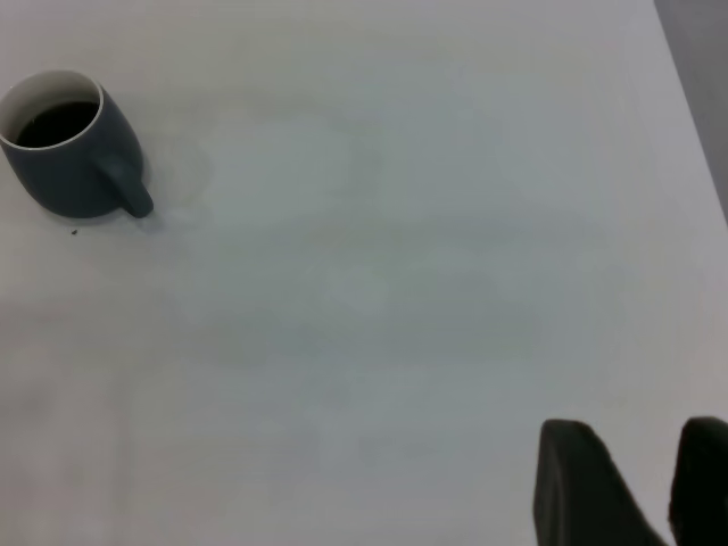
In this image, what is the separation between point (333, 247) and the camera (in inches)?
21.69

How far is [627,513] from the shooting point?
0.094 meters

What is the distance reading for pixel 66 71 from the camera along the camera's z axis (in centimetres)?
54.8

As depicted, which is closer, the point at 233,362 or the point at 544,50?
the point at 233,362

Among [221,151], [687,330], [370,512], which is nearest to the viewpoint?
[370,512]

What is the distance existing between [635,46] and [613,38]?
0.069 feet

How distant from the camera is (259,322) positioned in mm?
520

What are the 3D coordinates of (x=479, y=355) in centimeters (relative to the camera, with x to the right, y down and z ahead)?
(8.9, 5.6, 50.8)

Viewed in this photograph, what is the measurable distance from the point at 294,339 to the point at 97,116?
220 mm

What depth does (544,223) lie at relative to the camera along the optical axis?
1.841ft

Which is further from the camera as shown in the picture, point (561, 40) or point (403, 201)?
point (561, 40)

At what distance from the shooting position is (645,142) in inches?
23.61

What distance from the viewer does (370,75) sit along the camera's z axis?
63.6 centimetres

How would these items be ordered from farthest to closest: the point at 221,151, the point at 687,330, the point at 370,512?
the point at 221,151
the point at 687,330
the point at 370,512

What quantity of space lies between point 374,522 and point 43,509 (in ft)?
0.711

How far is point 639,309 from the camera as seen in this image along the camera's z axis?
52.5cm

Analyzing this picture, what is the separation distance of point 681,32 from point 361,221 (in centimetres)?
44.0

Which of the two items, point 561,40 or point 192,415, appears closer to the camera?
point 192,415

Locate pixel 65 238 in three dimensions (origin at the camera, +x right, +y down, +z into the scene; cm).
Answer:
(-23.2, -3.2, 55.4)

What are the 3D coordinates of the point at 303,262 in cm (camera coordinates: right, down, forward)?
(-4.3, -1.3, 54.4)

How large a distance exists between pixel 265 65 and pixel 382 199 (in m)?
0.182

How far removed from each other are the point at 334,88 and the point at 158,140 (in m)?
0.163

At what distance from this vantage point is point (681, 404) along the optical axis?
0.491m
